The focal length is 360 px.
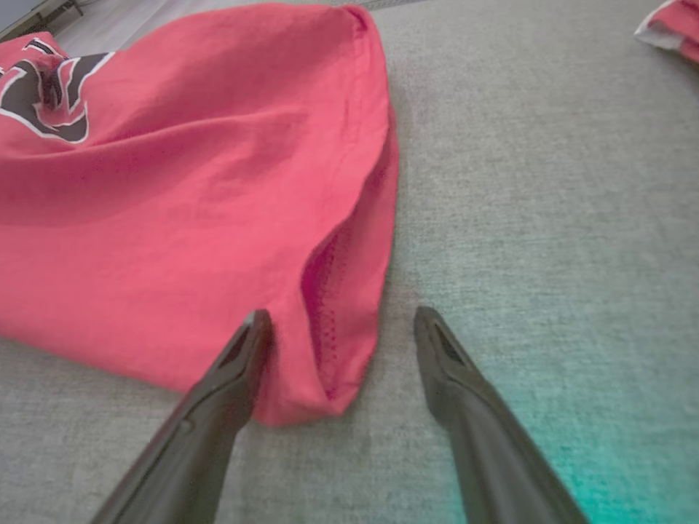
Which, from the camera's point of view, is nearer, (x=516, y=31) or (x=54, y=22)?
(x=516, y=31)

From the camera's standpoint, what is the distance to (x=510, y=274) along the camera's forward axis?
9.5 cm

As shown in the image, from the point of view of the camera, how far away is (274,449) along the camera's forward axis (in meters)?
0.08

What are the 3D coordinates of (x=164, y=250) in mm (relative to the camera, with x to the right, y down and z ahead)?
(-66, -4, 125)

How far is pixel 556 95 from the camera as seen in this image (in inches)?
5.29

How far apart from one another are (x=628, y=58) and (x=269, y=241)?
153 mm

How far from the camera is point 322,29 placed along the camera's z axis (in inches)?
6.69

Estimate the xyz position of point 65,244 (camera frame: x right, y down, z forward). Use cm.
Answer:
(-11.0, -0.7, 13.4)

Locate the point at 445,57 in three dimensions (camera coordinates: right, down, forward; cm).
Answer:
(4.3, -9.2, 16.8)

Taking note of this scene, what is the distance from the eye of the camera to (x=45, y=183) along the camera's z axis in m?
0.14

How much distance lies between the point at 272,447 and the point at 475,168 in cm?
10.3

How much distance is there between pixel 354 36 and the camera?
6.82 inches

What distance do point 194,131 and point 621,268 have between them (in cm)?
15.1

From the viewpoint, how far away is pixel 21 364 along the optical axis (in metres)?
0.11

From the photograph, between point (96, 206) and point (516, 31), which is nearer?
point (96, 206)

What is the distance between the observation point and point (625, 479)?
0.07 metres

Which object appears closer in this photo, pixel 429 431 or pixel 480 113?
pixel 429 431

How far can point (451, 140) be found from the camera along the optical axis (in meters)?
0.13

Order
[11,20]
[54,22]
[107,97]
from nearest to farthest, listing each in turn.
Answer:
[107,97] < [11,20] < [54,22]

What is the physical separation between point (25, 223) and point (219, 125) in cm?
9.0

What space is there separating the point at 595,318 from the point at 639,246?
0.083 ft

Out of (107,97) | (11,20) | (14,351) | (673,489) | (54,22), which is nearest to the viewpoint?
(673,489)

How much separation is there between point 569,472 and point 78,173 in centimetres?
18.6
